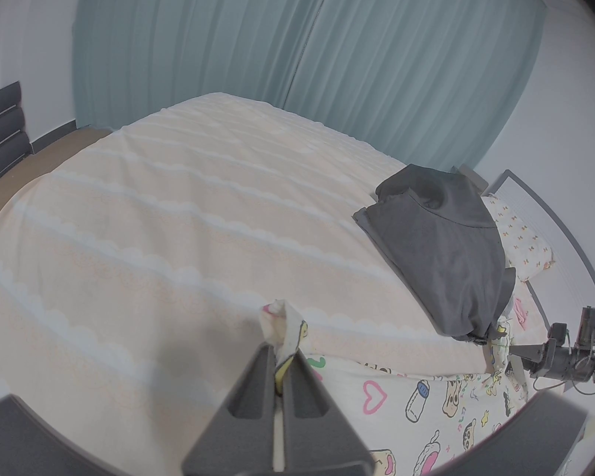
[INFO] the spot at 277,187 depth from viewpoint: 28.4 centimeters.
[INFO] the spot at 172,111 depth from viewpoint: 39.4 centimeters.
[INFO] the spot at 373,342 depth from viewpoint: 16.4 centimeters.
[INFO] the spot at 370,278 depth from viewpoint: 22.3 centimeters.
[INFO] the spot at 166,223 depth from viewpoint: 16.3 centimeters.
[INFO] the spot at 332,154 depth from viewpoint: 50.5 centimeters.
